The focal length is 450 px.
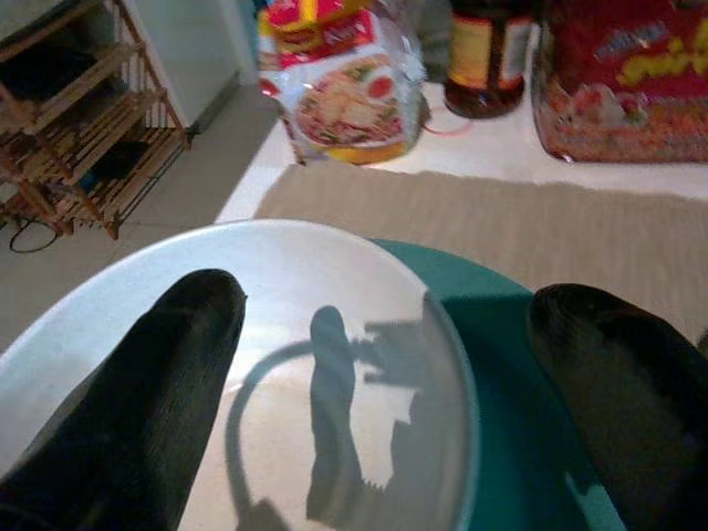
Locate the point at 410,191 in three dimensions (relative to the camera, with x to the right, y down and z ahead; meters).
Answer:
(0.038, -0.046, 0.305)

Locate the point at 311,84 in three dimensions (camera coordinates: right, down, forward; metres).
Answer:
(-0.029, -0.116, 0.297)

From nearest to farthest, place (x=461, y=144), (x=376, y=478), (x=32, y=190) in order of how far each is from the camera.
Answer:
(x=376, y=478)
(x=461, y=144)
(x=32, y=190)

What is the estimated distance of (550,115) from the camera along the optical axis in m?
0.301

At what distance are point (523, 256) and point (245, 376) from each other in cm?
16.3

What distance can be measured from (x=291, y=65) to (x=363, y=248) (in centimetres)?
17.9

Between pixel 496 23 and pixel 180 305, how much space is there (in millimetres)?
305

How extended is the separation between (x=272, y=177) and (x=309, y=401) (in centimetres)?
20.3

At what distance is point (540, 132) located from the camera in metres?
0.323

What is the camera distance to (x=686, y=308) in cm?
21.4

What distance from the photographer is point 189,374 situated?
0.073 metres

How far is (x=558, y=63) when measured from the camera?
0.902 ft

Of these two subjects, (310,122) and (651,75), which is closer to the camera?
(651,75)

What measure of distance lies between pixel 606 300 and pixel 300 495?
0.132m

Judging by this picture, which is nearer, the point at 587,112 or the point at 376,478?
the point at 376,478

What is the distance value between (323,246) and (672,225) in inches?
8.04

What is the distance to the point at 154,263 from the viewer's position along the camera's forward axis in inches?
6.90

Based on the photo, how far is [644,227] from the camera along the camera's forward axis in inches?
9.91

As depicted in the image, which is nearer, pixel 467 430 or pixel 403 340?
pixel 467 430

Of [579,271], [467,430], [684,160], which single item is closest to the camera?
[467,430]

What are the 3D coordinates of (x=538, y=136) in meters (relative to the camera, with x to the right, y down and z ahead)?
(0.135, -0.091, 0.329)

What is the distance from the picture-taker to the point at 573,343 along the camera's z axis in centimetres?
8.3

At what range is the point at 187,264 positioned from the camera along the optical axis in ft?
0.579
